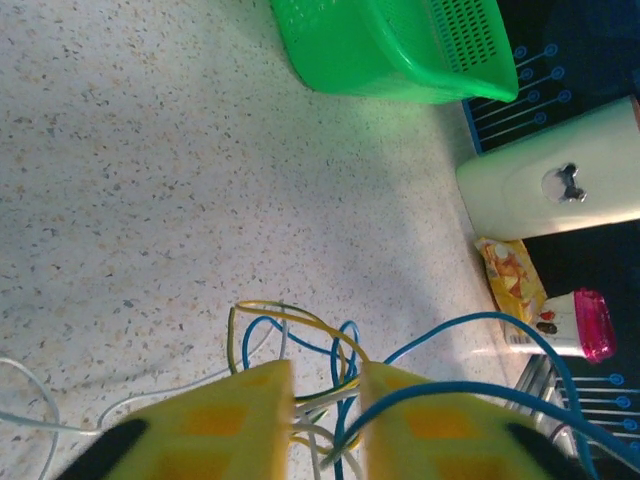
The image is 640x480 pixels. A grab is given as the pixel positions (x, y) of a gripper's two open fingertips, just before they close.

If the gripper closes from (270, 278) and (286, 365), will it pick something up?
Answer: Yes

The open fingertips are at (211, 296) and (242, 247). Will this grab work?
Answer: No

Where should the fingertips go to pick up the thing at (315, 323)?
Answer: [[278, 348], [299, 299]]

